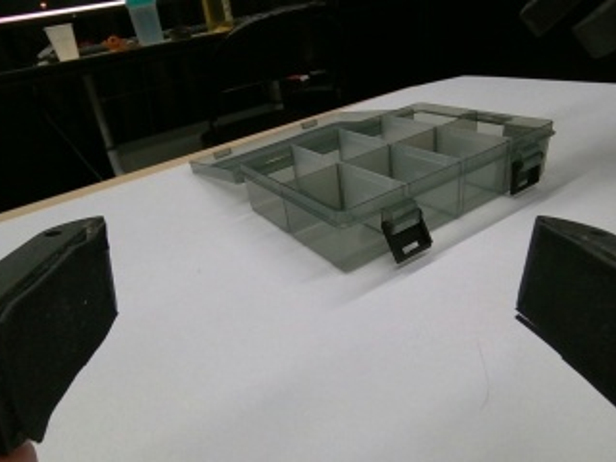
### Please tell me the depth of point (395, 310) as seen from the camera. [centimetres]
21.3 centimetres

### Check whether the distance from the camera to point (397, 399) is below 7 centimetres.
no

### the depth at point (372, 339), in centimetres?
19.7 centimetres

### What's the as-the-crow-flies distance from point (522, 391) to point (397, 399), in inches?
1.9 inches

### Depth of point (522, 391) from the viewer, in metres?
0.165 metres

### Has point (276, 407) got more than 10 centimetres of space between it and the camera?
yes

